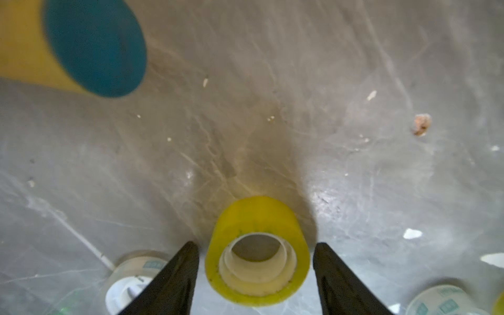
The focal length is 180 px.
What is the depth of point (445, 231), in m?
0.102
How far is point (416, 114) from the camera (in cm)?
8.4
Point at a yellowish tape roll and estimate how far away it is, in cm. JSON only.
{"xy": [252, 283], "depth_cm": 9.3}
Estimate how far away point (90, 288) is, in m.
0.108
